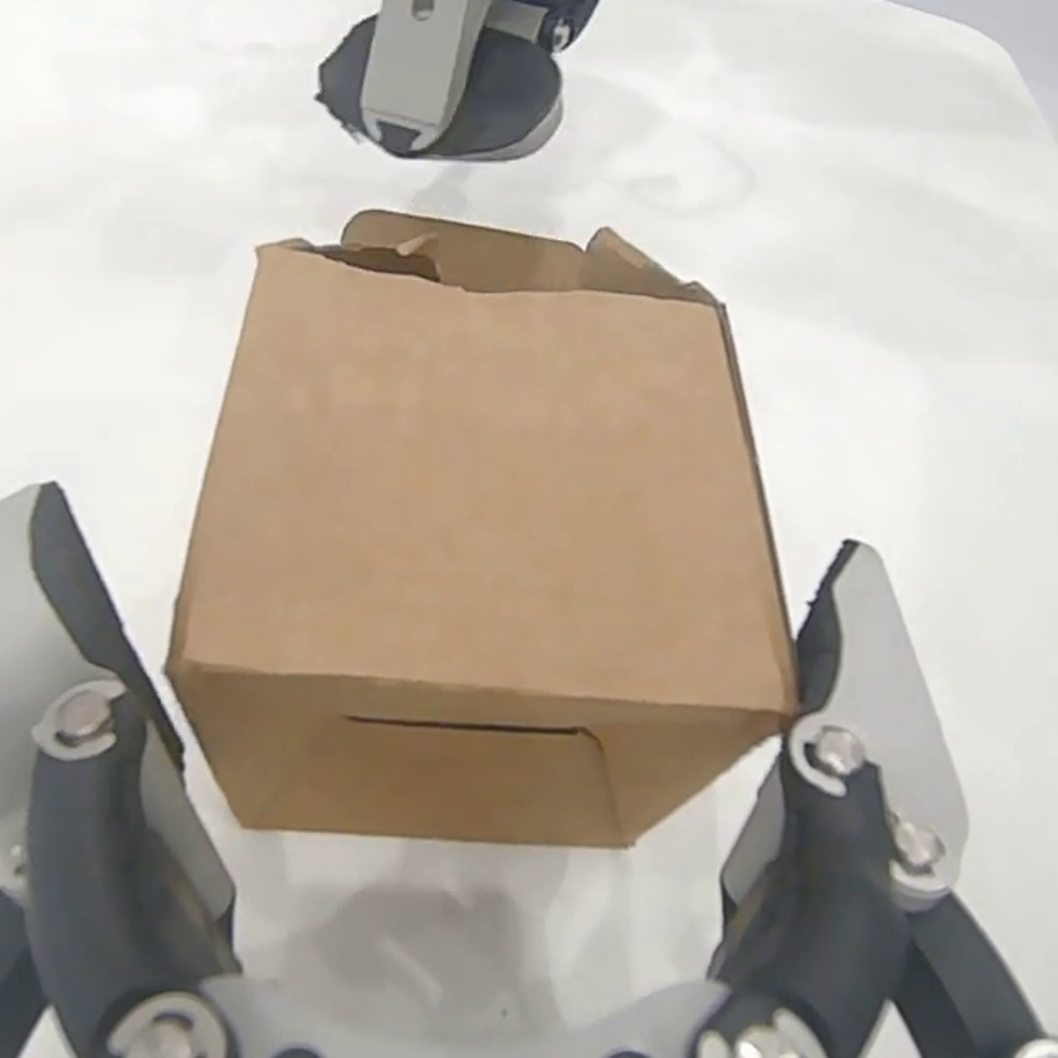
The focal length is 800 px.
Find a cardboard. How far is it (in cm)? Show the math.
Location: (477, 588)
Edges: (198, 513), (771, 547)
Apparent size = sqrt((771 - 198)^2 + (547 - 513)^2) = 574 px
Actual size ≈ 7.6 cm
Distance = focal length * actual size / apparent size = 800 * 7.6 / 574 = 10.6 cm
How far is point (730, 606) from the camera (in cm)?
10.2
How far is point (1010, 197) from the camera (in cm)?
34.1
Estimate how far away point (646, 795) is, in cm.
12.8
